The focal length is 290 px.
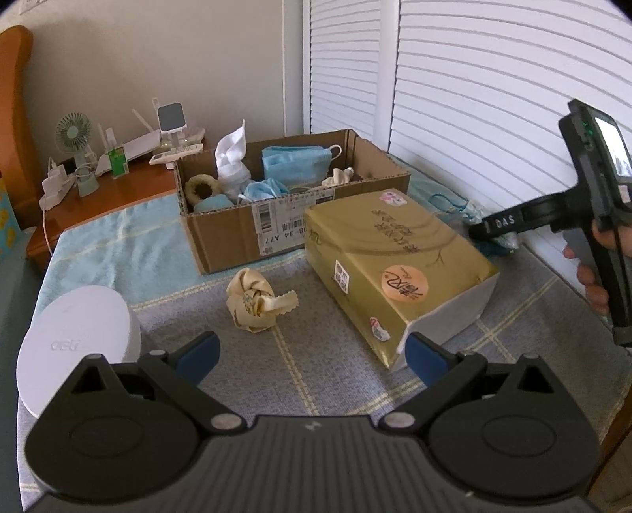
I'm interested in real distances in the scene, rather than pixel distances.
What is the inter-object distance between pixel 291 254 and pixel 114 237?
236 millimetres

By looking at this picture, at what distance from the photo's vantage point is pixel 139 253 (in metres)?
0.29

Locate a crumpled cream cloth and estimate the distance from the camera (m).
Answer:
(257,302), 0.195 m

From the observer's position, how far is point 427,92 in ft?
1.25

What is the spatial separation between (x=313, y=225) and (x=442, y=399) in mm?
182

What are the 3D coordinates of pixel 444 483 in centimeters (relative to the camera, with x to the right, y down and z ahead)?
(2.4, 3.9, 3.8)

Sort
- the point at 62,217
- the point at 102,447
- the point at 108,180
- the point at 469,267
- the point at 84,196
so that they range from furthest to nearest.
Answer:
the point at 108,180 → the point at 84,196 → the point at 62,217 → the point at 469,267 → the point at 102,447

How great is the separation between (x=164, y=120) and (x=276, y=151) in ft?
1.49

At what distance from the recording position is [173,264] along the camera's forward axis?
0.901ft

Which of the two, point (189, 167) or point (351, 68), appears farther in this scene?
point (351, 68)

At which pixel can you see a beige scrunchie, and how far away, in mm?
(201,189), 324 mm

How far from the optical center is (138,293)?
0.24m

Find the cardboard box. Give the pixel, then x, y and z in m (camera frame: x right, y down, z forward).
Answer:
(236,233), at (-0.064, -0.027, 0.243)

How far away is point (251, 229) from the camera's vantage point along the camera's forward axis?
247 millimetres

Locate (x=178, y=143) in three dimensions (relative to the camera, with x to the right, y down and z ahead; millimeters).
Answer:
(-343, -314, 653)

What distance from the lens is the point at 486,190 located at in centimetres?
35.1

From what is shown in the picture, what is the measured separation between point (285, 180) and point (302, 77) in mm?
699

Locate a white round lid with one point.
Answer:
(75, 347)

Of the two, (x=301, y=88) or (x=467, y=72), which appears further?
(x=301, y=88)

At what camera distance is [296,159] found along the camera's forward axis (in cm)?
32.5

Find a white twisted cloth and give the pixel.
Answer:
[231, 157]

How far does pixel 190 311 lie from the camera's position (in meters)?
0.23
